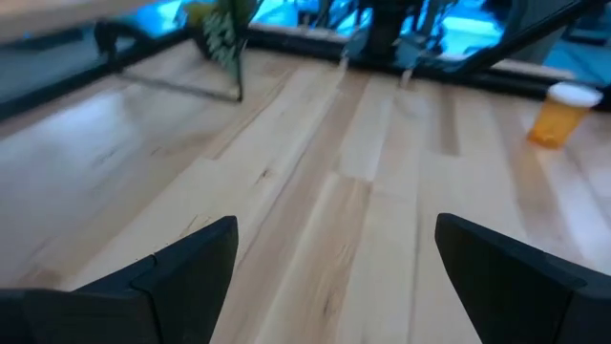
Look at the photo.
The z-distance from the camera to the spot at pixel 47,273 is twenty-one centimetres.
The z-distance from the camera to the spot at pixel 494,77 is fifty centimetres.
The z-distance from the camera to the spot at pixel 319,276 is twenty-two centimetres.
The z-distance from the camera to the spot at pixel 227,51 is forty-eight centimetres.
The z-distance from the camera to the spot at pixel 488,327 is eight centimetres.
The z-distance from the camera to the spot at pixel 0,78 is thirty-seven centimetres.
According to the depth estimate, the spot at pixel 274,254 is twenty-three centimetres from the camera.
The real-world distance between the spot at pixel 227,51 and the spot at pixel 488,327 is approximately forty-nine centimetres.
